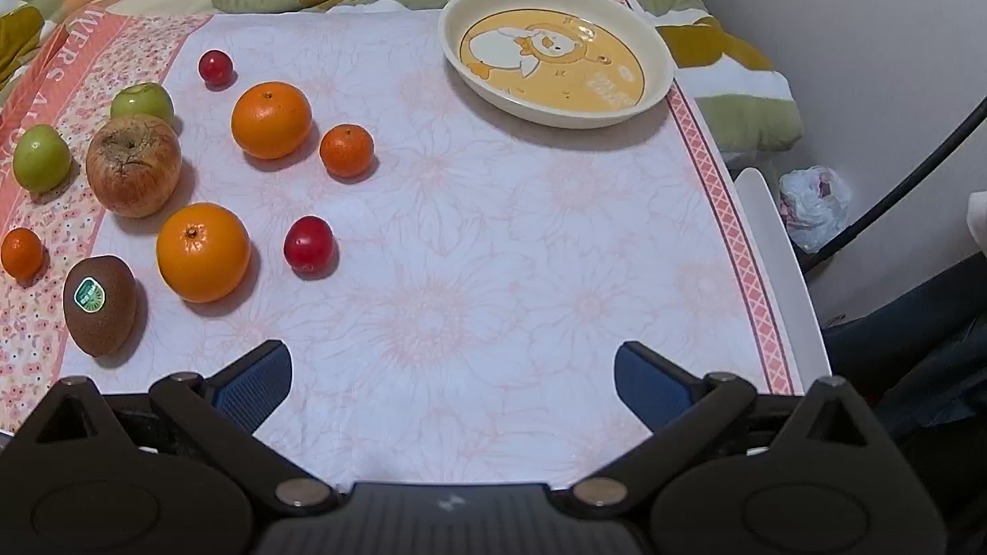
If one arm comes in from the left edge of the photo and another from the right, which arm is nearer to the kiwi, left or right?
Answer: left
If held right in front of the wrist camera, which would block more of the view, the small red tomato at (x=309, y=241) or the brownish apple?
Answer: the brownish apple
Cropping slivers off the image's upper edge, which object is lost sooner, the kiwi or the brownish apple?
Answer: the brownish apple
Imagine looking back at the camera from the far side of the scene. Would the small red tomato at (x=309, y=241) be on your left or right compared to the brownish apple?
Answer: left
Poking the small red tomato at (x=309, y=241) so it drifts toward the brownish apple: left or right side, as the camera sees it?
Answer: right
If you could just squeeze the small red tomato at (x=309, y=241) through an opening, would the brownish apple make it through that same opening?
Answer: no
